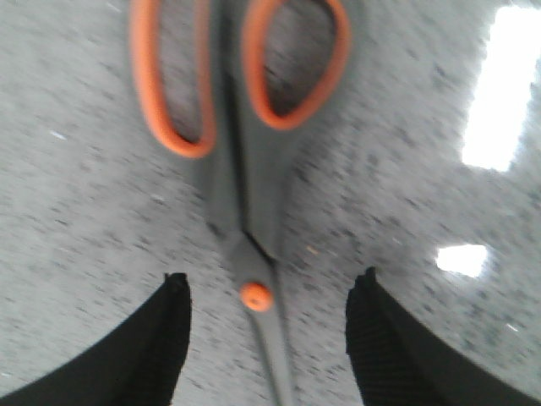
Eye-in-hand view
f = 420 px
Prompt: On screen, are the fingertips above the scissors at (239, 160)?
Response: Nope.

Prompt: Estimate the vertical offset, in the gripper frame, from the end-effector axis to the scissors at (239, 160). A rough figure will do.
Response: Move the gripper 0.03 m up.

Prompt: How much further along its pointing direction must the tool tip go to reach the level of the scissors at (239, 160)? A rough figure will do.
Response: 0.05 m in the pointing direction.

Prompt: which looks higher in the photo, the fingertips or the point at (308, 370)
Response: In the photo, the fingertips appear higher than the point at (308, 370).

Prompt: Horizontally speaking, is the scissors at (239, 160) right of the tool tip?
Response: nope

